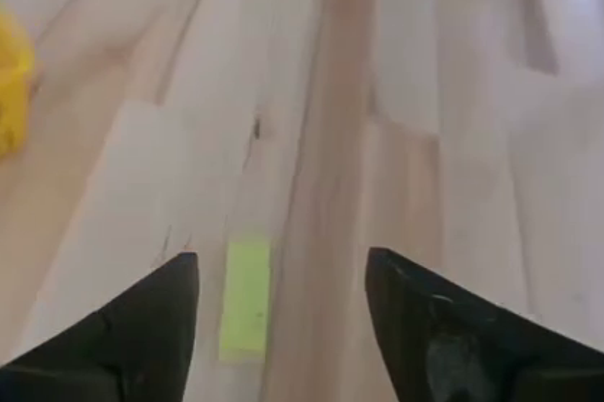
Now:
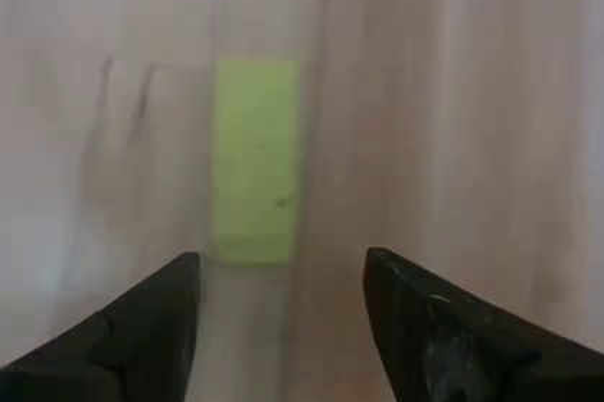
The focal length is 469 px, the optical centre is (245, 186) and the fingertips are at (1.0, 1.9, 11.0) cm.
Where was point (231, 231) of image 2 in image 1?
[229, 332]
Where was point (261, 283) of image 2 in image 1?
[242, 375]
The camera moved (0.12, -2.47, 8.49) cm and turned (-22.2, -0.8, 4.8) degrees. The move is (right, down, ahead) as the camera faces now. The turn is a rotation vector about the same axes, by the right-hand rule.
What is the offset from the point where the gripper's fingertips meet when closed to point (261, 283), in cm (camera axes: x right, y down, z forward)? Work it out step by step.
In image 1: (242, 375)
Lens distortion: small
With the camera's turn undone = (242, 375) rotated by (22.2, 0.8, -4.8) degrees = (256, 184)
Parallax in y = 184 − 283 = -99 px
Pixels from centre = 184 − 186 = -2 px
Depth = (focal length × move down − pixels from centre × move ahead) ÷ parallax = (469 × (-2.47) − (-2) × 8.49) ÷ (-99) = (-1158.43 − (-16.98)) ÷ (-99) = -1141.45 ÷ (-99) = 11.5 cm
Right of the camera = (x − centre x) × depth ÷ focal length = (261 − 245) × 11.5 ÷ 469 = 0.4 cm
Down from the camera = (y − centre y) × depth ÷ focal length = (283 − 186) × 11.5 ÷ 469 = 2.4 cm
From the fingertips = (right, down, depth) − fingertips = (0.4, 2.4, 11.5) − (1.0, 1.9, 11.0) = (-0.6, 0.5, 0.5) cm
If I closed now, would that point be between the fingertips? yes
